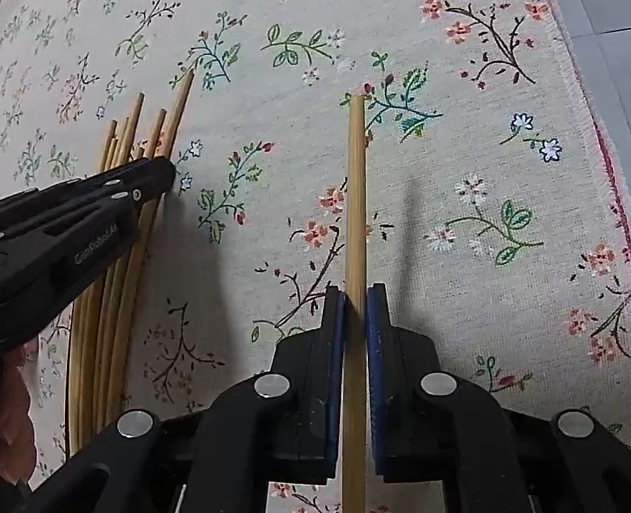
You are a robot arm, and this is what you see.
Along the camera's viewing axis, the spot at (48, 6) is 12.7 inches out.
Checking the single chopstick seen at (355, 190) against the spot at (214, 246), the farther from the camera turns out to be the spot at (214, 246).
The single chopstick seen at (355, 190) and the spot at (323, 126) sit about 2.0 inches from each other.
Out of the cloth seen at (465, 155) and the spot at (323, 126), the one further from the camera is the spot at (323, 126).
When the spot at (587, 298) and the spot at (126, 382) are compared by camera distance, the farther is the spot at (126, 382).
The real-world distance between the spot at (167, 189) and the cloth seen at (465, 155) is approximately 5.7 inches.
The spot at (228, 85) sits 8.1 inches from the camera.
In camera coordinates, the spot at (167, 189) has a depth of 8.4 inches.
